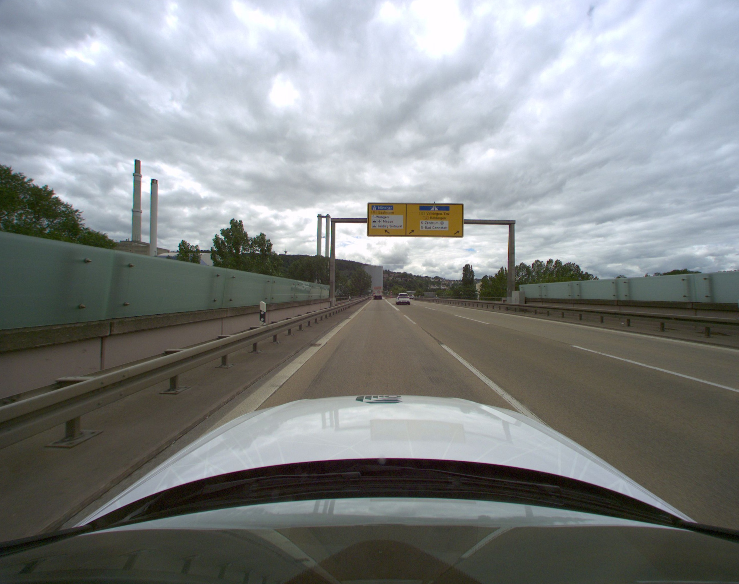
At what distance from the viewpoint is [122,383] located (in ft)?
9.57

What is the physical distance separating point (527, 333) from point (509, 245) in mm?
15706

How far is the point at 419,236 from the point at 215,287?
732 inches

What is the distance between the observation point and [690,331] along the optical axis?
952 centimetres

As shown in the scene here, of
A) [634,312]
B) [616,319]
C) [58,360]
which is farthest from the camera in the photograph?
[616,319]

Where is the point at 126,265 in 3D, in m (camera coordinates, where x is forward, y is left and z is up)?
(4.24, 3.81, 0.38)

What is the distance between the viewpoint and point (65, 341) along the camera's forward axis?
339 centimetres

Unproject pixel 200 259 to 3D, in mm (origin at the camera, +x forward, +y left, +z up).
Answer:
(23898, 15027, 2620)

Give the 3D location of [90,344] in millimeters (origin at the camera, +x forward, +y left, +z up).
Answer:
(3804, 3911, -730)

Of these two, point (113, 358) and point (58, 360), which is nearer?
point (58, 360)

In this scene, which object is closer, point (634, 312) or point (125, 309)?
point (125, 309)

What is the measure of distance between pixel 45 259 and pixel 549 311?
70.6 ft

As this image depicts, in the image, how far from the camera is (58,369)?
3413mm

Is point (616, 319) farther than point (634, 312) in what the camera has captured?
Yes

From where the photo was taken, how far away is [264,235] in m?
27.4

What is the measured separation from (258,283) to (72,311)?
17.5 feet

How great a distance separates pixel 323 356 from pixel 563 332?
28.9 feet

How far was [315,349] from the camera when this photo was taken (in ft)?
24.6

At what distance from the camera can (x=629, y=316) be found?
10941 mm

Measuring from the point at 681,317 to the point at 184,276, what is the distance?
47.1 ft

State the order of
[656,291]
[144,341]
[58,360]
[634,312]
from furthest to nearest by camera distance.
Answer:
[634,312], [656,291], [144,341], [58,360]

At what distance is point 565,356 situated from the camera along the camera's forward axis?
6.38 m

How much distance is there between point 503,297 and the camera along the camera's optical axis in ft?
81.1
